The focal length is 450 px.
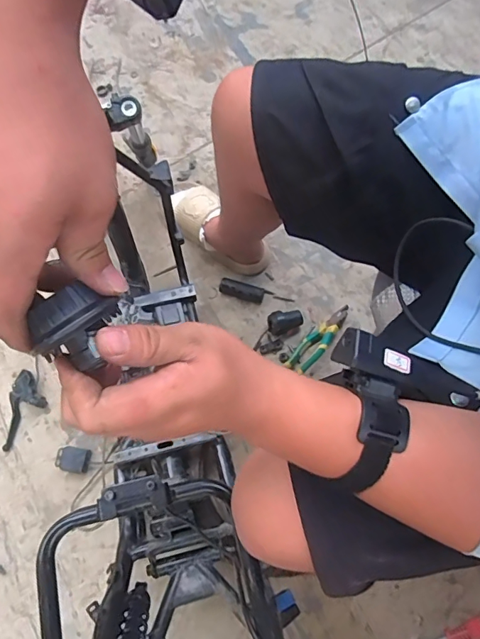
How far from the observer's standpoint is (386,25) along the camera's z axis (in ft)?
3.906

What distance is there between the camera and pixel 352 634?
0.803 metres

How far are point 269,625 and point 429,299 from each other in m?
0.374

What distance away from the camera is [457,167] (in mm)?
461

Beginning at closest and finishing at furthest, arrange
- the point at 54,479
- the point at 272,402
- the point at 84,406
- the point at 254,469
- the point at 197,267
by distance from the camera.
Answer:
the point at 84,406 → the point at 272,402 → the point at 254,469 → the point at 54,479 → the point at 197,267

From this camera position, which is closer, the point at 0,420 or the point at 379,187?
the point at 379,187

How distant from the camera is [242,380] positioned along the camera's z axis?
0.278m

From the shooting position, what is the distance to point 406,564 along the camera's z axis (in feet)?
1.161

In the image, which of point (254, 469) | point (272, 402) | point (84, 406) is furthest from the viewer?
point (254, 469)

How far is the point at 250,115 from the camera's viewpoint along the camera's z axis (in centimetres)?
51.8

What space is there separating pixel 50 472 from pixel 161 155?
76.3cm

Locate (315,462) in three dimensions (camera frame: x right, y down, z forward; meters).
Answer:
(0.053, 0.101, 0.311)

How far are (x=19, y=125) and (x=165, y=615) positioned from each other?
0.752 meters

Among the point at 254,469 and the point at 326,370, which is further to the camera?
the point at 326,370

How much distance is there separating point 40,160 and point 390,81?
0.426 metres

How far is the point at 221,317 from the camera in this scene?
3.276 feet

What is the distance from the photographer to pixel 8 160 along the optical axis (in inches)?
7.31

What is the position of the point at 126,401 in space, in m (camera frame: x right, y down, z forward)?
(-0.061, 0.044, 0.241)

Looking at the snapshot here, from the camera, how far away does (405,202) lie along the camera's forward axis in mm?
466

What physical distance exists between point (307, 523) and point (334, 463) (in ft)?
0.261

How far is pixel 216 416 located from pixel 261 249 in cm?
78.3

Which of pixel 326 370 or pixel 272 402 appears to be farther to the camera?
pixel 326 370

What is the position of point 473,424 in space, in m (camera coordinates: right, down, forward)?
(0.180, 0.081, 0.340)
